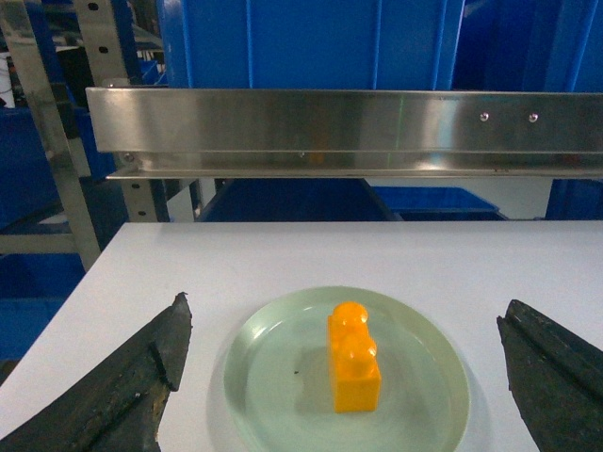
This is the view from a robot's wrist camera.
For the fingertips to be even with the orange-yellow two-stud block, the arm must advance 10cm.
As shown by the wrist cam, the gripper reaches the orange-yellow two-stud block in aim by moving down.
